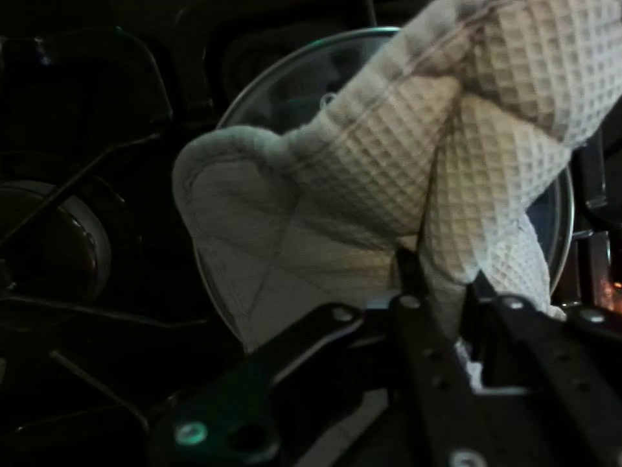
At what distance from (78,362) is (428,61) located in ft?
0.835

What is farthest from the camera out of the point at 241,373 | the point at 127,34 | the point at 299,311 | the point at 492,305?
the point at 127,34

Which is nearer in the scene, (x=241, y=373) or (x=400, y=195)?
(x=241, y=373)

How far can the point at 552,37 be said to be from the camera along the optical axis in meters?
0.110

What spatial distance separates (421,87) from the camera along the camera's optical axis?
12.4 centimetres

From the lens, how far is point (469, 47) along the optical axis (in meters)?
0.118

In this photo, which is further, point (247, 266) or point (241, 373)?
point (247, 266)

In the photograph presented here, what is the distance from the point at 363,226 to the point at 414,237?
0.017 m

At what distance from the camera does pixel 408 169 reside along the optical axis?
0.135 metres

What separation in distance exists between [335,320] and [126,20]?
23.0cm

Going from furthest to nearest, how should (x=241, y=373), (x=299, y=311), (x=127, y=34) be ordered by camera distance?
1. (x=127, y=34)
2. (x=299, y=311)
3. (x=241, y=373)

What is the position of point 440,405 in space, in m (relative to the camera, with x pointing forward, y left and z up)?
(0.080, -0.022, -0.030)

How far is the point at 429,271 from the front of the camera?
145 millimetres

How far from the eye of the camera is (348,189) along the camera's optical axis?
0.461 feet

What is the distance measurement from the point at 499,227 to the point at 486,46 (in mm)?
50

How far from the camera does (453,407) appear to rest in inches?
3.13

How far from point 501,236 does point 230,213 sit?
94mm

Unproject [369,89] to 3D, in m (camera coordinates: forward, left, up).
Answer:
(0.126, -0.016, 0.038)

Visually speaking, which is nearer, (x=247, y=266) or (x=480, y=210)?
(x=480, y=210)

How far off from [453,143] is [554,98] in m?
0.027

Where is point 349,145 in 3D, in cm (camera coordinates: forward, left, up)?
(13.1, -1.1, 2.4)

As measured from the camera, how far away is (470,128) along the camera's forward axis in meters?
0.125

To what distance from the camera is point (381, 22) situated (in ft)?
0.855
